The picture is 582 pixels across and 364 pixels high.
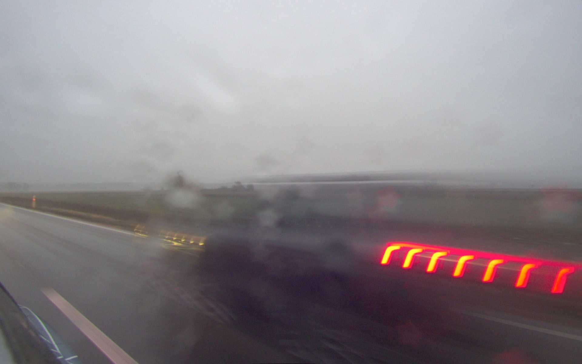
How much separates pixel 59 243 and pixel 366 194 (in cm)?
949

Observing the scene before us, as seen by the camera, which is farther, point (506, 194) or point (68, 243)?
point (68, 243)

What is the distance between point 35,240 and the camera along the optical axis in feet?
30.0

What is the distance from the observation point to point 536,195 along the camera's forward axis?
167cm

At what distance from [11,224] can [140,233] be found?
283 inches

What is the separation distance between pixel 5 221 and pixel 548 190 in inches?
794

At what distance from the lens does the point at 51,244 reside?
8521 mm

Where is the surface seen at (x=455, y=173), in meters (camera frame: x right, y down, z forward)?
(1.11, -0.05, 1.98)

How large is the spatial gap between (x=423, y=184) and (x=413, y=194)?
117 millimetres

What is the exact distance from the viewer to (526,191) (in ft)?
5.58

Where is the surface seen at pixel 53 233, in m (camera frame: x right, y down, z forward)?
(-8.23, 1.80, 10.68)

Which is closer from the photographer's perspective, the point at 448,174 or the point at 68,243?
the point at 448,174

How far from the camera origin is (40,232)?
11.0 meters

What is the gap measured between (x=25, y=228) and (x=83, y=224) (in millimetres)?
2318

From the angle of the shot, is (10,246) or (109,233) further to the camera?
(109,233)

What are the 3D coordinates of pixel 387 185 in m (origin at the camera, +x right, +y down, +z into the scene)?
(0.71, 0.03, 2.15)

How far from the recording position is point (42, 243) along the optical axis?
28.2 ft

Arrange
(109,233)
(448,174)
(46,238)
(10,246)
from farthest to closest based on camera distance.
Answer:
(109,233)
(46,238)
(10,246)
(448,174)

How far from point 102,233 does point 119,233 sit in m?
0.54

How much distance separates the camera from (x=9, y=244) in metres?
8.33

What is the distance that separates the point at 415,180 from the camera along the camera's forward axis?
2267mm

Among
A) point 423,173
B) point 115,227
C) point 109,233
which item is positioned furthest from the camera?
point 115,227

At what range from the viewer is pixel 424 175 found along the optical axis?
2103 millimetres
